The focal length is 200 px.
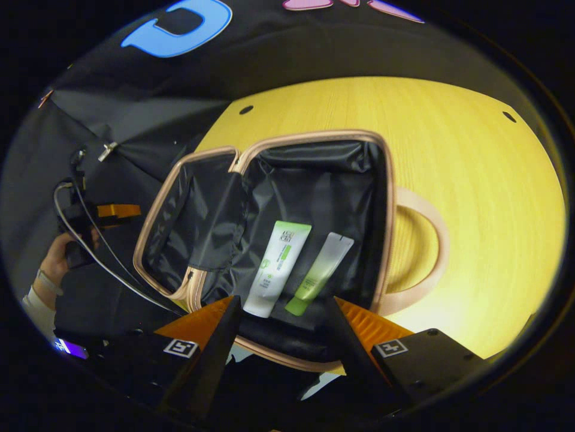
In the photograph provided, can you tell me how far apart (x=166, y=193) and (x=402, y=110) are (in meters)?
0.55

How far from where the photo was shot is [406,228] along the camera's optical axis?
21.6cm

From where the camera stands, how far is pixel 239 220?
280mm

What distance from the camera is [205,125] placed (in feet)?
2.03

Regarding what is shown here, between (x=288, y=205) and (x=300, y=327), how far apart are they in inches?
7.79

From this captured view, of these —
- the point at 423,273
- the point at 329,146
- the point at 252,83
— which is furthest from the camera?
the point at 252,83

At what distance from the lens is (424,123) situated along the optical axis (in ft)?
0.86

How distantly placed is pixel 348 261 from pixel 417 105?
1.368ft

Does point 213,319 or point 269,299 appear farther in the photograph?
point 269,299

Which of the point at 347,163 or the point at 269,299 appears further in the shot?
the point at 347,163

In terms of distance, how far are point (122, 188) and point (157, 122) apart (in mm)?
299

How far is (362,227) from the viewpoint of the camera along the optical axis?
9.01 inches

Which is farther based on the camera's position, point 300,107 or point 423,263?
point 300,107

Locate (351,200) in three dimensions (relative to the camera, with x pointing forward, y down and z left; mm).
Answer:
(253, -25, -89)

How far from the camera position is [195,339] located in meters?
0.07

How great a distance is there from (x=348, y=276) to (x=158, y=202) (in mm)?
393

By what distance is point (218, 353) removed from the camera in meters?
0.07

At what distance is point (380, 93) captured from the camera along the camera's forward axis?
0.34 metres

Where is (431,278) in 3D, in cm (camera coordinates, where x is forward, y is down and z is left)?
(14.2, 6.8, -14.5)

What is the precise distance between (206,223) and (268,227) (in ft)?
0.31

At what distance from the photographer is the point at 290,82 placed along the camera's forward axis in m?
0.48

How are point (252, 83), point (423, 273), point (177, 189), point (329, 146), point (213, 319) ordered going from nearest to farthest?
point (213, 319), point (423, 273), point (329, 146), point (177, 189), point (252, 83)

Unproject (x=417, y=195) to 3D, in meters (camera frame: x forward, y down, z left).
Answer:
(0.177, -0.026, -0.145)
